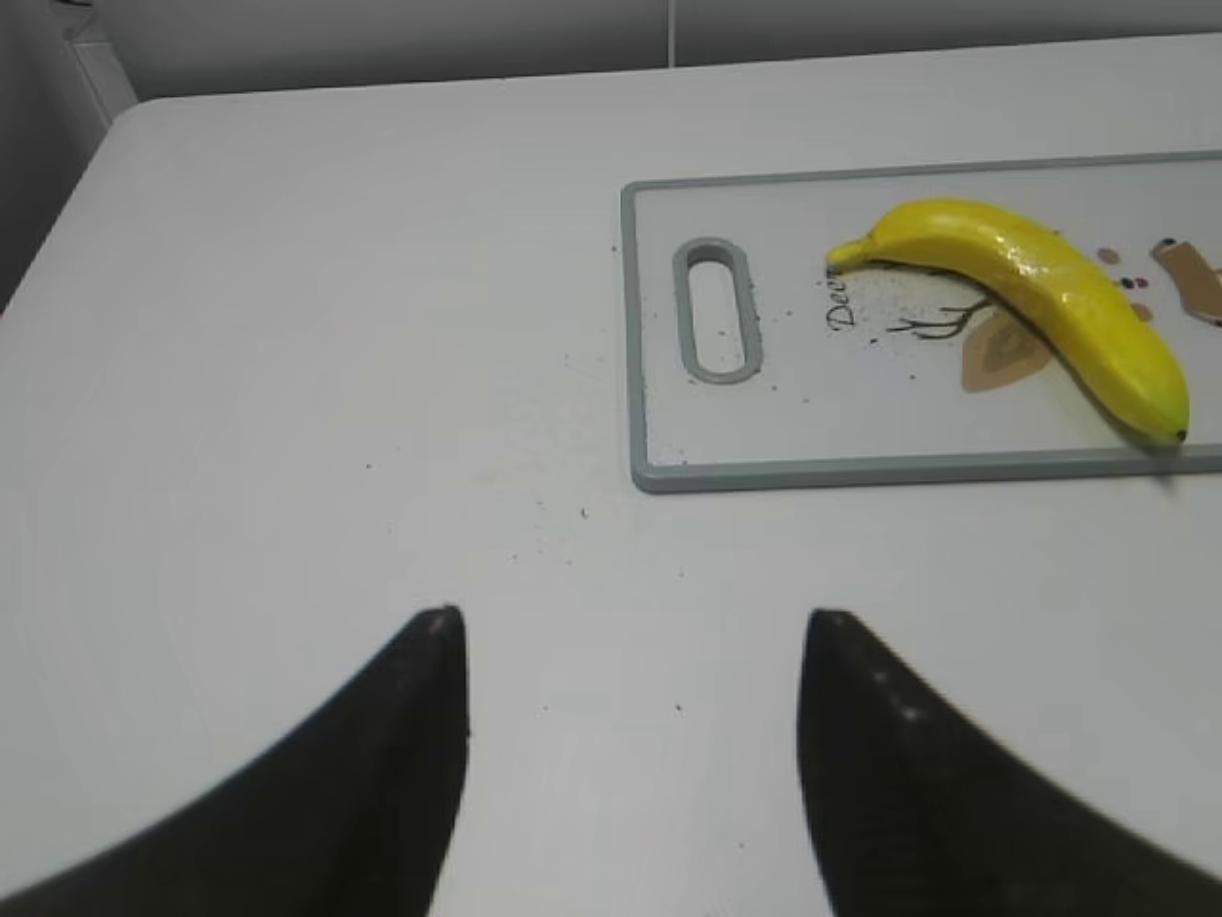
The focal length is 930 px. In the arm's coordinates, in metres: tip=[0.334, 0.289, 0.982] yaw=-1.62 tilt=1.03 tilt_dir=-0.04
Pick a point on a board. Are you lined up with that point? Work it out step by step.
Board: at (764, 411)
Where the gripper would land if lowered straight down: below the image
Error right in the image: about 0.064 m
Error up in the image: about 0.229 m
Image right, in the arm's axes = (cos(yaw), sin(yaw)) = (cos(-1.62), sin(-1.62)) = (-0.049, -0.999)
Image up, in the arm's axes = (-sin(yaw), cos(yaw)) = (0.999, -0.049)
Move = error right * image right + error up * image up = 0.064 * (-0.049, -0.999) + 0.229 * (0.999, -0.049) = (0.226, -0.075) m
Target = tip + move = (0.334, 0.289) + (0.226, -0.075) = (0.560, 0.214) m
Distance to move = sqrt(0.226^2 + (-0.075)^2) = 0.238 m
Lined up (within 0.02 m)? 0.238 >= 0.02, so no
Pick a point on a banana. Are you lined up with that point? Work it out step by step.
Banana: at (1049, 295)
Where the gripper would land if lowered straight down: below the image
Error right in the image: about 0.198 m
Error up in the image: about 0.277 m
Image right, in the arm's axes = (cos(yaw), sin(yaw)) = (cos(-1.62), sin(-1.62)) = (-0.049, -0.999)
Image up, in the arm's axes = (-sin(yaw), cos(yaw)) = (0.999, -0.049)
Move = error right * image right + error up * image up = 0.198 * (-0.049, -0.999) + 0.277 * (0.999, -0.049) = (0.267, -0.211) m
Target = tip + move = (0.334, 0.289) + (0.267, -0.211) = (0.601, 0.078) m
Distance to move = sqrt(0.267^2 + (-0.211)^2) = 0.340 m
Lined up (within 0.02 m)? 0.340 >= 0.02, so no
